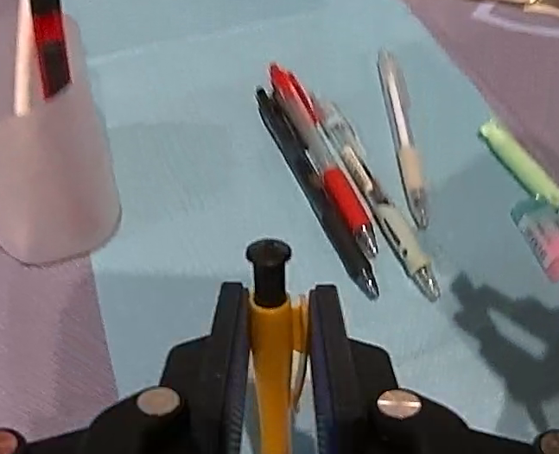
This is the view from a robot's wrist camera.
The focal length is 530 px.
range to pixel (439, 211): 26.9 centimeters.
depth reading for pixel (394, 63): 32.7 centimeters.
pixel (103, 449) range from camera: 7.1 centimeters.
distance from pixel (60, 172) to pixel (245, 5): 22.5 centimeters.
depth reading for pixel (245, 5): 36.1 centimeters.
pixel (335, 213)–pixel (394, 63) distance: 13.0 centimeters.
